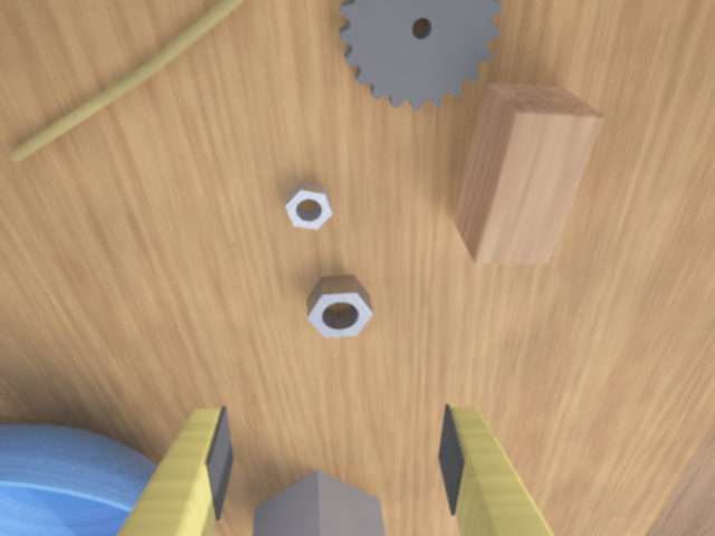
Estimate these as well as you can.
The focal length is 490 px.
<question>Compute the depth of the bowl at <69, 474> in camera coordinates.</question>
<answer>About 20.4 centimeters</answer>
<question>distance camera the nut at <308, 216></question>
<answer>About 19.7 centimeters</answer>
<question>What distance is the gear at <421, 54> from the camera at?</question>
<answer>About 16.0 centimeters</answer>
<question>Quick one: depth of the block at <523, 171>?</question>
<answer>About 16.2 centimeters</answer>
<question>Hey, which is nearer the camera, pixel <351, 212> or pixel <288, 323>?</question>
<answer>Pixel <351, 212></answer>
